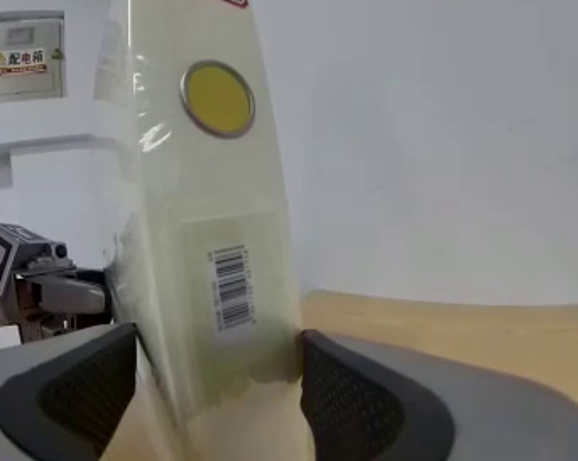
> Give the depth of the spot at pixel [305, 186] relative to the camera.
Roughly 66.1 cm.
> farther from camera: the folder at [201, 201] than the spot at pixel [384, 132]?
No.
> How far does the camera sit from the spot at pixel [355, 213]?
Roughly 59.2 cm.
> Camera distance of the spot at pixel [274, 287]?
Roughly 10.6 cm.
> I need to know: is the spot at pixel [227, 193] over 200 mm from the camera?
No.
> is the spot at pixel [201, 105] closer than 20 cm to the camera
Yes.
